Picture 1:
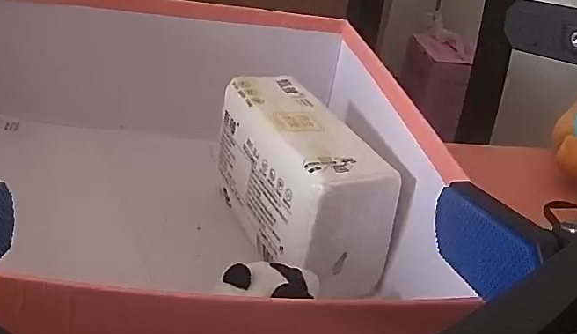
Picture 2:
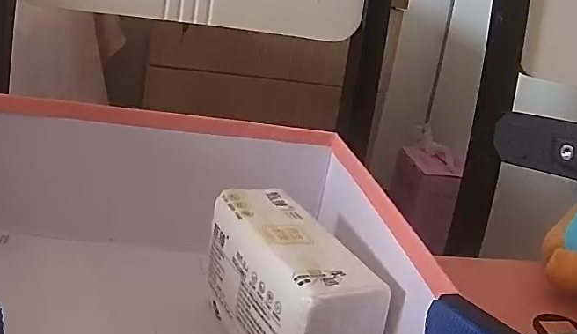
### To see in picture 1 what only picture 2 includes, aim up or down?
up

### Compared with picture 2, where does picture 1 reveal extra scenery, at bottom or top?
bottom

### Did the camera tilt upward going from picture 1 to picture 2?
yes

